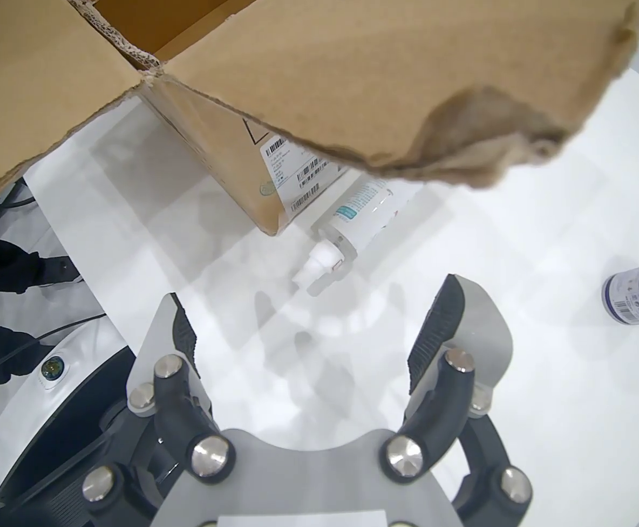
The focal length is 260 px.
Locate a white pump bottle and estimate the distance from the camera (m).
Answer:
(354, 219), 0.200 m

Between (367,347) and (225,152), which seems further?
(367,347)

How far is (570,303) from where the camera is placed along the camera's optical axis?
0.207 metres

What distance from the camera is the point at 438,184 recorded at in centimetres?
24.3

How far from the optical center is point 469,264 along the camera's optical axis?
0.224 m

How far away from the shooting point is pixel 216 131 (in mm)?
120

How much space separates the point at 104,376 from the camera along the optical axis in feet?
1.540

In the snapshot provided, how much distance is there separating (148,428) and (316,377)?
155mm

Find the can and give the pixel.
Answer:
[638, 297]

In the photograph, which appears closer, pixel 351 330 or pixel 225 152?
pixel 225 152

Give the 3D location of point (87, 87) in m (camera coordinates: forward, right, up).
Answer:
(0.090, -0.086, 0.065)

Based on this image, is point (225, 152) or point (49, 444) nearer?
point (225, 152)

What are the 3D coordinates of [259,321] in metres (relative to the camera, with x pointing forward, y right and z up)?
(0.232, -0.054, -0.055)

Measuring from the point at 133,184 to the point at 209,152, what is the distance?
216 millimetres

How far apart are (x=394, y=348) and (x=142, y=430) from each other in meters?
0.182

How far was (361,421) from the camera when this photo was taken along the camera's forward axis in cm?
20.5

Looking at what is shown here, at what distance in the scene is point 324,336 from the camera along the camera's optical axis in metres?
0.223

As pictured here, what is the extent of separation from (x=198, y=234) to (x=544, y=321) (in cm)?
32.0

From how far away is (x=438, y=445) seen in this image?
60 millimetres
